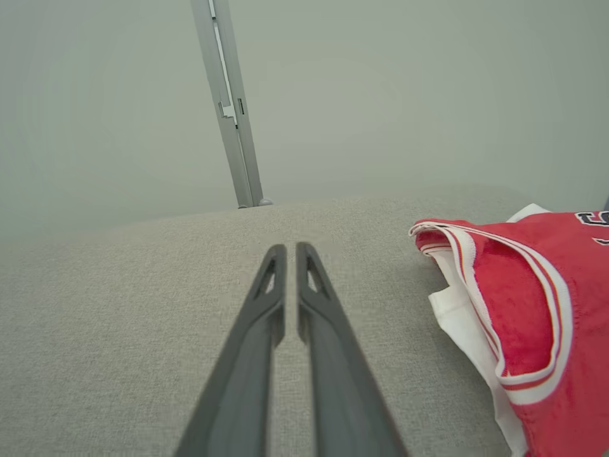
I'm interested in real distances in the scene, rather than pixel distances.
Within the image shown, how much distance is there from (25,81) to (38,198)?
12.08 inches

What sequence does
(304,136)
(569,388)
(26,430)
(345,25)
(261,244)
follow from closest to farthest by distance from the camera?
(569,388) → (26,430) → (261,244) → (345,25) → (304,136)

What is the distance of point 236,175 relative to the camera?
2.613ft

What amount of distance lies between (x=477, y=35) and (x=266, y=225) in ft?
2.025

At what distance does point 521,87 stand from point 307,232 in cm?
65.3

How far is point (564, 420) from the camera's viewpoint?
0.597ft

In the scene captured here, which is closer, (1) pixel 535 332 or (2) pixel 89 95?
(1) pixel 535 332

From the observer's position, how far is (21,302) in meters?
0.341

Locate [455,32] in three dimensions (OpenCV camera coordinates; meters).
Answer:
(0.313, -0.410, 0.661)

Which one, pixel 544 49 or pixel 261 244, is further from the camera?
pixel 544 49

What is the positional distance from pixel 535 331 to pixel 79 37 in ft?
2.930

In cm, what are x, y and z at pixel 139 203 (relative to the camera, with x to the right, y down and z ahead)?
(-44.7, -6.8, 81.4)

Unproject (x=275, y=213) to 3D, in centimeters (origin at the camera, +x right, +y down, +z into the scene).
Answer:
(-4.6, -2.4, 48.6)

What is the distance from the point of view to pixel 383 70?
694mm

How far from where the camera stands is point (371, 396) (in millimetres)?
57

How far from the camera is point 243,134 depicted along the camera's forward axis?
2.465 ft

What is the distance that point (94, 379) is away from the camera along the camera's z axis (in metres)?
0.250

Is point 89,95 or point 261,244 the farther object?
point 89,95

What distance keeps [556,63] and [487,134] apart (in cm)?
19.0

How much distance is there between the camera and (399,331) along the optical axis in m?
0.271

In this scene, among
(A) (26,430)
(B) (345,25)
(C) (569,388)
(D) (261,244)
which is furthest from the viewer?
(B) (345,25)

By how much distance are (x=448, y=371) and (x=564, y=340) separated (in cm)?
7.6

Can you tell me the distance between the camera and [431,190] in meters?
0.521
